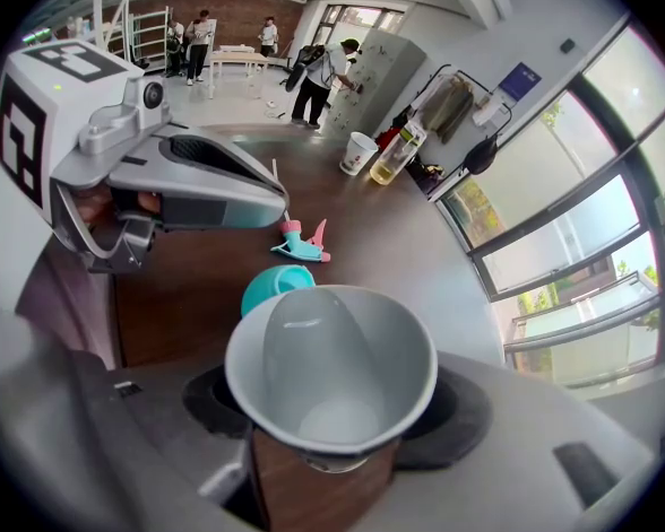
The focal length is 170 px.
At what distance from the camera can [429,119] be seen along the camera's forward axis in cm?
130.7

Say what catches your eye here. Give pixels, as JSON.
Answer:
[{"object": "cup", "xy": [330, 369]}]

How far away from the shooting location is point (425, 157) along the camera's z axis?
6.063ft

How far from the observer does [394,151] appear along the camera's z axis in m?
0.363

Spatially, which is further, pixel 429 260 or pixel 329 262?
pixel 429 260

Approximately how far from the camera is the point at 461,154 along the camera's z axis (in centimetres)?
147.1

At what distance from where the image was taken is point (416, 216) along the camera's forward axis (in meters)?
0.452

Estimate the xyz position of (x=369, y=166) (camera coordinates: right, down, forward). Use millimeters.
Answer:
(111, -298, 459)

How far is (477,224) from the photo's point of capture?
184.9 cm

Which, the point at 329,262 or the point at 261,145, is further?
the point at 261,145

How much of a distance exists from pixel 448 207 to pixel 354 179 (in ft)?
8.105

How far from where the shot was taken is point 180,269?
0.183m

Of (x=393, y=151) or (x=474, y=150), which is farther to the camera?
(x=474, y=150)

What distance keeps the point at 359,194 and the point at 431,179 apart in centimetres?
192.0

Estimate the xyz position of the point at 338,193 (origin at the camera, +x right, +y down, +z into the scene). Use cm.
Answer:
(1.4, -15.9, 35.4)

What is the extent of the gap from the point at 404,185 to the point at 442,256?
0.258 m

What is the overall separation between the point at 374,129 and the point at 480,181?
179.3 cm

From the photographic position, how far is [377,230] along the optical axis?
1.165 feet
